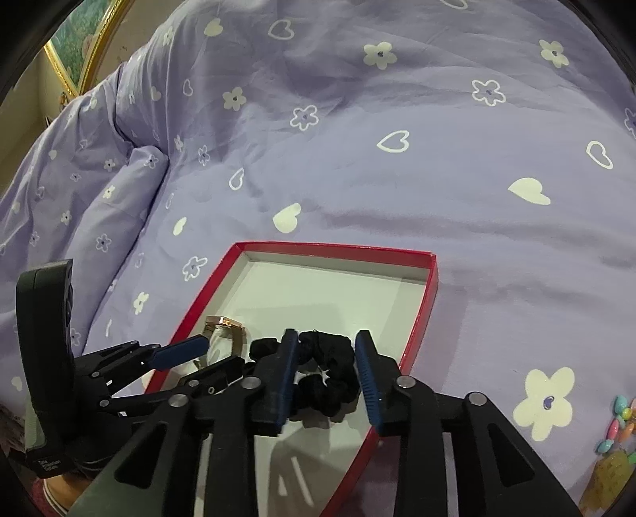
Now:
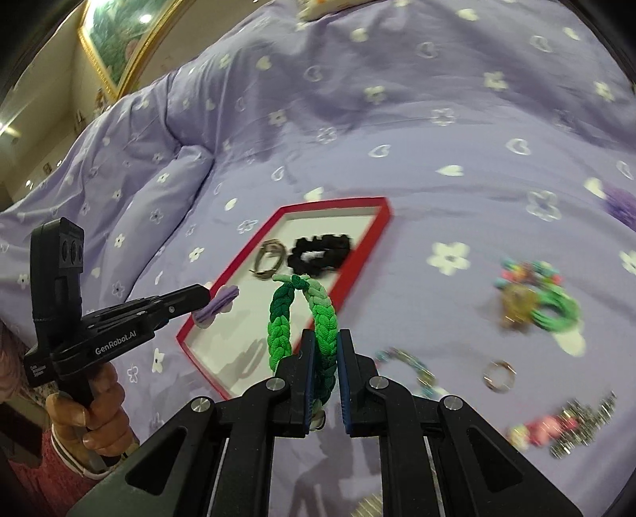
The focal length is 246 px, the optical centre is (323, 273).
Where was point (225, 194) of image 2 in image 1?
[176, 209]
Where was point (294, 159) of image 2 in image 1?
[257, 157]
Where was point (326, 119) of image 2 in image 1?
[302, 94]
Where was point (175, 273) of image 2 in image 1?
[122, 326]
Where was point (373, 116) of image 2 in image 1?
[376, 86]
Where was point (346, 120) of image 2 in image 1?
[333, 94]
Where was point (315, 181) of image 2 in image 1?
[288, 192]
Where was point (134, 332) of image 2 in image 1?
moved
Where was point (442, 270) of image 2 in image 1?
[534, 432]
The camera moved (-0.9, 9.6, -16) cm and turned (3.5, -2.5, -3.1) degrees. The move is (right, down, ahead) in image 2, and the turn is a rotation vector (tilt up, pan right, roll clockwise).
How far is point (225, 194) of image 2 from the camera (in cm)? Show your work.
Match in image 1: (176, 209)
Lens distortion: too large to triangulate
Depth ≈ 60.1 cm
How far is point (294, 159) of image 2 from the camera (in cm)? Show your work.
Match in image 1: (257, 157)
Lens distortion: too large to triangulate
Depth ≈ 48.9 cm
